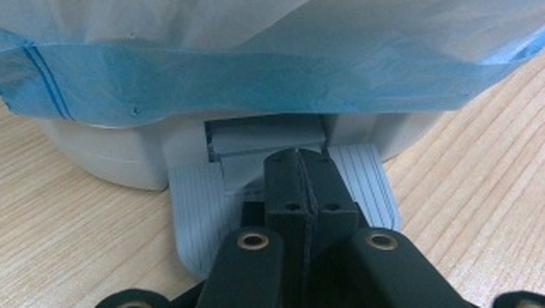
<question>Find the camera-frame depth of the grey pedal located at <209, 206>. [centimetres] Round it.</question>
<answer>10 cm.</answer>
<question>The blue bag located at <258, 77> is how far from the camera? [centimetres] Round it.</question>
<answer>8 cm.</answer>
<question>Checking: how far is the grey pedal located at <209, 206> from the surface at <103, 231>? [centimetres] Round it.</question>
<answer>5 cm.</answer>
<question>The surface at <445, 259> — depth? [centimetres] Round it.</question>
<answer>12 cm.</answer>
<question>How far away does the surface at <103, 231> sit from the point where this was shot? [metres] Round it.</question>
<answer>0.12 m.</answer>
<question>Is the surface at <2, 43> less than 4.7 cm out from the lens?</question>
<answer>No.</answer>
